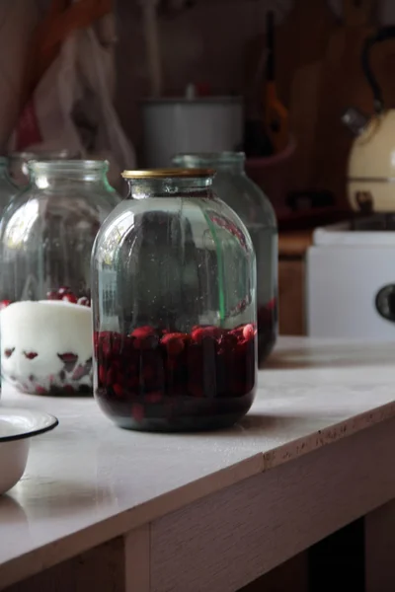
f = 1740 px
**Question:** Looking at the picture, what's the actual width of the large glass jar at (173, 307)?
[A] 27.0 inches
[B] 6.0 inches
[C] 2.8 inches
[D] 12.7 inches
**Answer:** [B]

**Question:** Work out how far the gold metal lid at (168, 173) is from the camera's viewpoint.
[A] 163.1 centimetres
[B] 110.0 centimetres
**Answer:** [A]

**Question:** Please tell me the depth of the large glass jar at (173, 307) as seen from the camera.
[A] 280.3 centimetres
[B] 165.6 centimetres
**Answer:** [B]

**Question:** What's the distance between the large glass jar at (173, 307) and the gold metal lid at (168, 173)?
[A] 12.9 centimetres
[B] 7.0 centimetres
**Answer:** [A]

